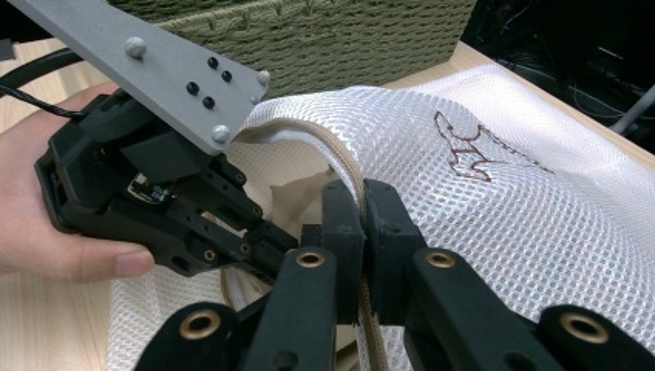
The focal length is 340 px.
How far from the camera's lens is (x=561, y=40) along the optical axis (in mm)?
1454

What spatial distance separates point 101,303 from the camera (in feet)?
0.70

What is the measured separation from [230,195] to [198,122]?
7.4cm

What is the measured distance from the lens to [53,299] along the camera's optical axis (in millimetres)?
213

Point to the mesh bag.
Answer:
(481, 209)

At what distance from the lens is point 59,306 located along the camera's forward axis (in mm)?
210

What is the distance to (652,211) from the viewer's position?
29.0 cm

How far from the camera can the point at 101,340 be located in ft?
0.66

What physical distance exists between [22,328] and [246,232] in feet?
0.50

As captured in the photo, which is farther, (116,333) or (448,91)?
(448,91)

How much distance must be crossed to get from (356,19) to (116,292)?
0.919ft

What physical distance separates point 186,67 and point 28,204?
9.3cm

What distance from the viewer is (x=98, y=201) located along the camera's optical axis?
0.415ft

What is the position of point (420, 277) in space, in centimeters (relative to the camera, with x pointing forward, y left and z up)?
(6.9, -1.9, -1.9)

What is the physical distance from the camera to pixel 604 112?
4.644ft

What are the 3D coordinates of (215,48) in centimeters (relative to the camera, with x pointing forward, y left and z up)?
(24.0, 8.0, 9.9)

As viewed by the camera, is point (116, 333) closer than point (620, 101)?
Yes

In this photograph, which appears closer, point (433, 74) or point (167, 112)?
point (167, 112)
